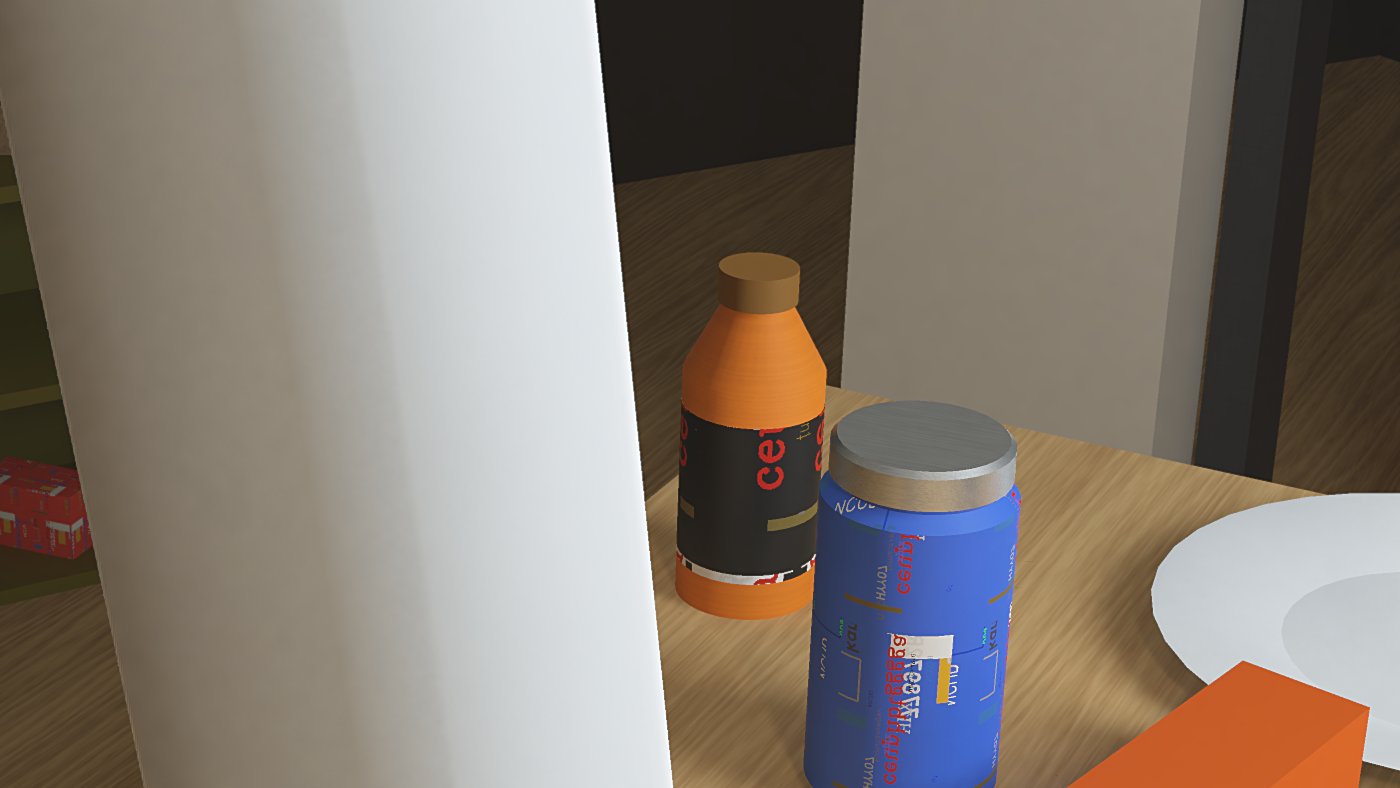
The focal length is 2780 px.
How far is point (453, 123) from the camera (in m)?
0.338
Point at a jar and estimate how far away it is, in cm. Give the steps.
Location: (911, 599)
Edge pixels: (813, 591), (1011, 602)
Apparent size = √((1011 − 813)² + (602 − 591)²) = 198 px
True size ≈ 6.4 cm
Depth = focal length × true size / apparent size = 2780 × 6.4 / 198 = 89.9 cm
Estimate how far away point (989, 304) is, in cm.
271.3
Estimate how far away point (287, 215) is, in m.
0.335
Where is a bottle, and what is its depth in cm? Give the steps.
Location: (750, 448)
Edge pixels: (742, 619), (760, 253)
Apparent size = √((760 − 742)² + (619 − 253)²) = 366 px
True size ≈ 13.9 cm
Depth = focal length × true size / apparent size = 2780 × 13.9 / 366 = 105.6 cm
